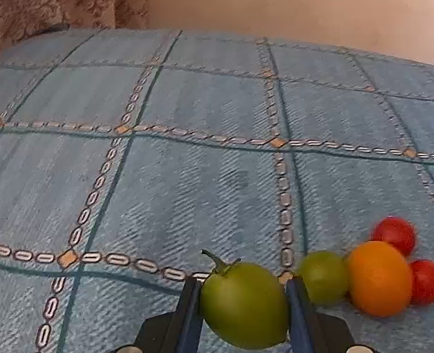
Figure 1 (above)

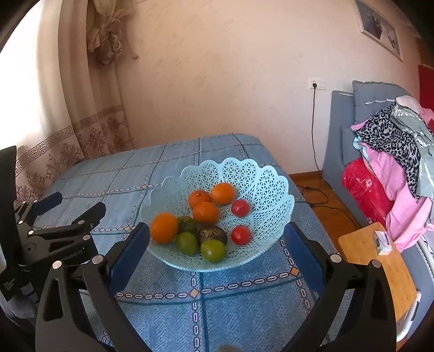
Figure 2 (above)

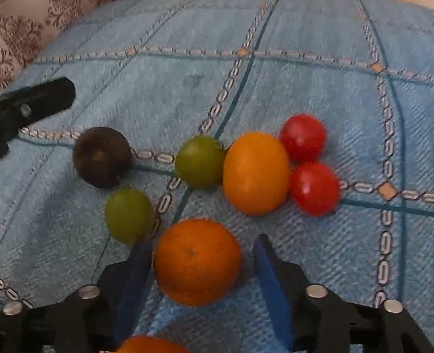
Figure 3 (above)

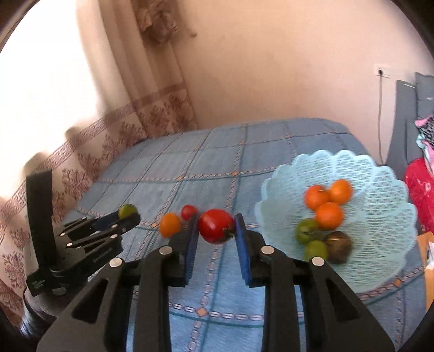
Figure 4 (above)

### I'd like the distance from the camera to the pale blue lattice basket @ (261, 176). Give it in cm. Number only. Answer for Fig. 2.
27.1

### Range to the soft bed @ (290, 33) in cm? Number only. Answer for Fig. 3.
23.8

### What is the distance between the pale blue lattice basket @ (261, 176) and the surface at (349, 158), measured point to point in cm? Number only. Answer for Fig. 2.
126.5

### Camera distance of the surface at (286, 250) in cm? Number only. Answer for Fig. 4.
15.5

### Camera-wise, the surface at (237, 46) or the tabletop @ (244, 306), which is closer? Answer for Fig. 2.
tabletop @ (244, 306)

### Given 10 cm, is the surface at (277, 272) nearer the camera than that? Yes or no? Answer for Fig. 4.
yes

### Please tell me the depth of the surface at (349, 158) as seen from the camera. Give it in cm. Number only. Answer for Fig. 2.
102.1

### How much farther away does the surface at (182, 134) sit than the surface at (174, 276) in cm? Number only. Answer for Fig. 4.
55.3

